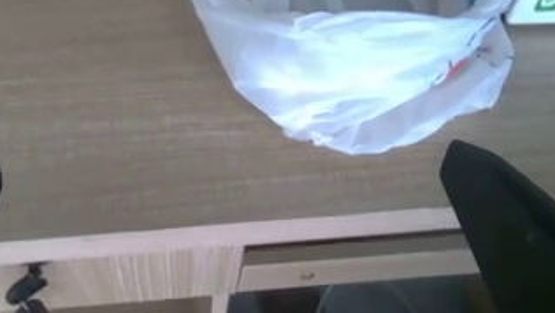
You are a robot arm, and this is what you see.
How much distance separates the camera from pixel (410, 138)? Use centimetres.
37.4 centimeters.
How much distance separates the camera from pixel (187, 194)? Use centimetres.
35.8 centimeters.
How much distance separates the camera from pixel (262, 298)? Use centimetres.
107.5 centimeters.
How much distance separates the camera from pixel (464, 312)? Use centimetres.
111.2 centimeters.
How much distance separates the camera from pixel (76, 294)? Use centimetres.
42.9 centimeters.
